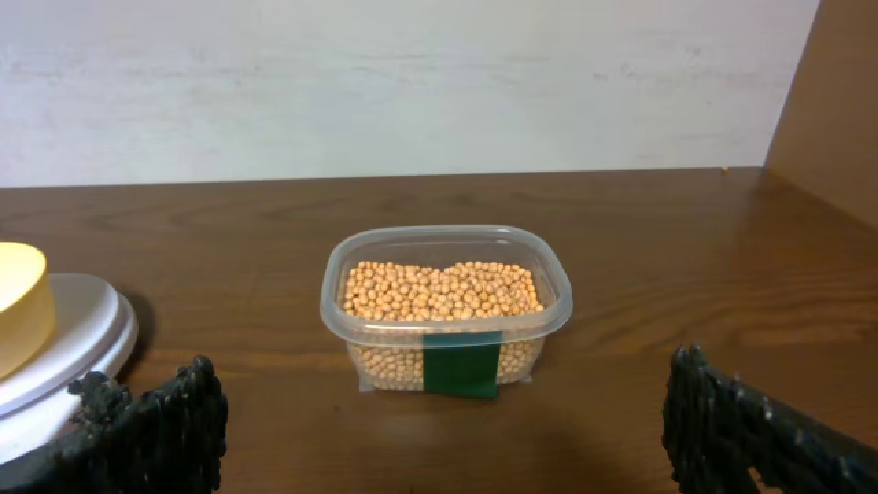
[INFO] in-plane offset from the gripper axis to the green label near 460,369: 0.6 in right, 4.5 in down
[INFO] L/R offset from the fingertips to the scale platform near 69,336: 9.8 in left
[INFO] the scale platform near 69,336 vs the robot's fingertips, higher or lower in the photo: higher
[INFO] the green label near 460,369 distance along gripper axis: 5.8 in
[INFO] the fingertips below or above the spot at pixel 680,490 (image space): above
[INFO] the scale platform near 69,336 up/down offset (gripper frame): 4.3 in down
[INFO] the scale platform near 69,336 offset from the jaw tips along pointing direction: 6.7 in
